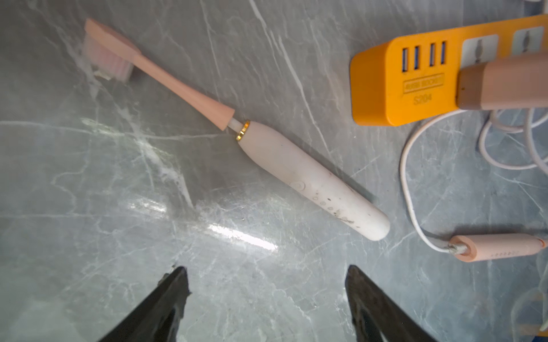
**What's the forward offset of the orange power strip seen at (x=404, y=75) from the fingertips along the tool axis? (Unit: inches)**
Roughly 2.7 inches ahead of the tips.

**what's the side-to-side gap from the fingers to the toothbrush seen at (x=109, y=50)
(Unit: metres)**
Around 0.075 metres to the left.

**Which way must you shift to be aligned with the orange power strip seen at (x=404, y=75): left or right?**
The orange power strip seen at (x=404, y=75)? right.

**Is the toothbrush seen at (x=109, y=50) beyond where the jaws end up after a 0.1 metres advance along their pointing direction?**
Nope.

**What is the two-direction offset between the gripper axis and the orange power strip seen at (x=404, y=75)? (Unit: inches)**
You'd move 3.3 inches to the right and 3.2 inches up.

